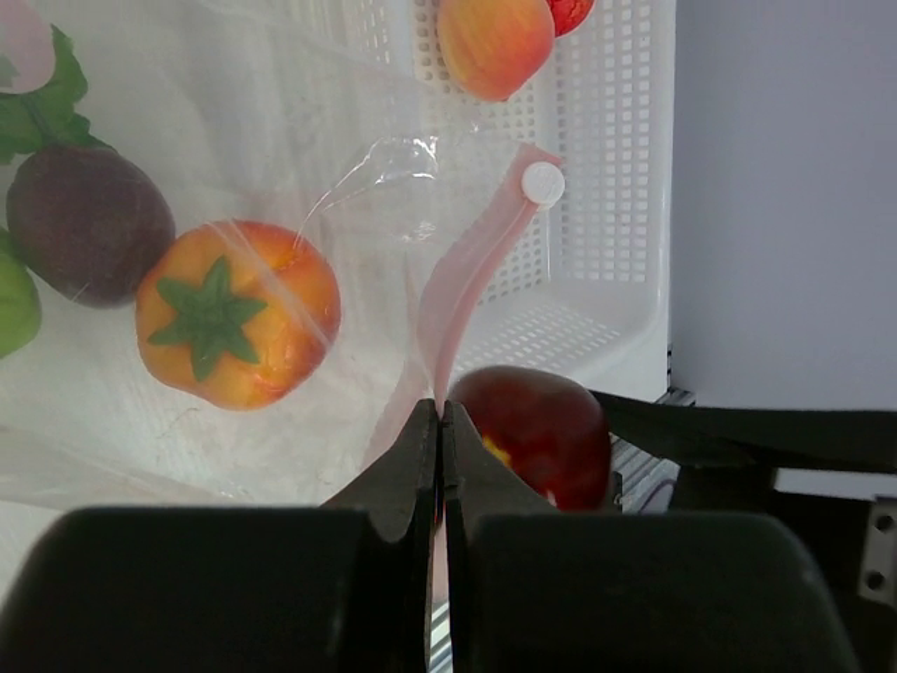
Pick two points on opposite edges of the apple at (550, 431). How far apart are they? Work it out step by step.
Actual size ~ 5.9 cm
Edges: (481, 369), (608, 482)
Size in pixels = sqrt((608 - 481)**2 + (482 - 369)**2) = 170 px
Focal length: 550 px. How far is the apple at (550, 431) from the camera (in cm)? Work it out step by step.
Distance = focal length * actual size / size in pixels = 550 * 5.9 / 170 = 19.1 cm
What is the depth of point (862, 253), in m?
0.604
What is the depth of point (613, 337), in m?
0.470
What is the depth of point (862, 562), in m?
0.179
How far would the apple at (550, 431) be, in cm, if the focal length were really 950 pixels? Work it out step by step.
Distance = focal length * actual size / size in pixels = 950 * 5.9 / 170 = 33.0 cm
